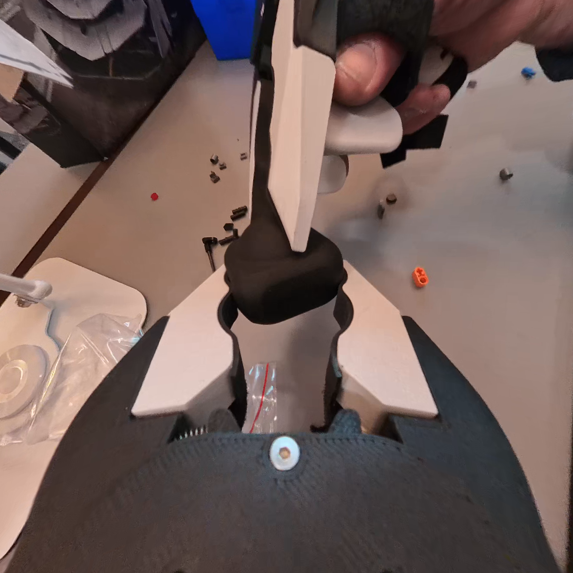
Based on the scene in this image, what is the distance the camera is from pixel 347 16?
0.081m

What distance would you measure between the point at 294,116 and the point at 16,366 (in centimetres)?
31.1

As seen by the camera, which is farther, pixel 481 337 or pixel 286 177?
pixel 481 337

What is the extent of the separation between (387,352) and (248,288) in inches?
2.14

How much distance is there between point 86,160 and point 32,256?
144mm

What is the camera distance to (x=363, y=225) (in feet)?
0.743

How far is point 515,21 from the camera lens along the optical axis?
11.1 cm

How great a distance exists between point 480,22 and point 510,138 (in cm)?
17.7

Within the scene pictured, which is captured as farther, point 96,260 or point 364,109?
point 96,260

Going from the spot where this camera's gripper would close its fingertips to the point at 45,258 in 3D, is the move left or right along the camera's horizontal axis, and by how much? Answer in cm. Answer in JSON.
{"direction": "left", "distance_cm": 27.7}

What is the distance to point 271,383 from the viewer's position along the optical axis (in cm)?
18.9

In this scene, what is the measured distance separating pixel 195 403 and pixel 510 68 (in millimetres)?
433

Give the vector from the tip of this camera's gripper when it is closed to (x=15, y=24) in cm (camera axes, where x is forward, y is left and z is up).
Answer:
(6.8, 24.7, 22.4)

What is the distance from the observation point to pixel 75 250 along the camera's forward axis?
273 millimetres

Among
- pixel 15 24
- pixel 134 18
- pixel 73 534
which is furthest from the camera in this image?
pixel 134 18

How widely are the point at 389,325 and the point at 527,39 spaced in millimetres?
175

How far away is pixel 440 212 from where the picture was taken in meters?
0.218

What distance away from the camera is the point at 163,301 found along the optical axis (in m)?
0.231

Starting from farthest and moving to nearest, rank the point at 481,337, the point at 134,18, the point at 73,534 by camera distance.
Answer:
the point at 134,18 > the point at 481,337 > the point at 73,534

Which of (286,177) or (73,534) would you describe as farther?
(286,177)

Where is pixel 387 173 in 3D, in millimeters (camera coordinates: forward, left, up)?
(243, -102, 114)

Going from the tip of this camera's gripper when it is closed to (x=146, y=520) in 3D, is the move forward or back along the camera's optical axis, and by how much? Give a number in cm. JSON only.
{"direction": "back", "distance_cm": 11.1}

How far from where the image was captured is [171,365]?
72 mm

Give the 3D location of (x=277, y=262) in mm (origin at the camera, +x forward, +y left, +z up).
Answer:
(96, 4, 10)

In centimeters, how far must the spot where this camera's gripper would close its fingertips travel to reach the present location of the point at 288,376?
9.4

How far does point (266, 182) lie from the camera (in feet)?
0.413

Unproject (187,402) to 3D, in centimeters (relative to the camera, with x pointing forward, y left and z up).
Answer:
(6.2, 2.6, -3.0)
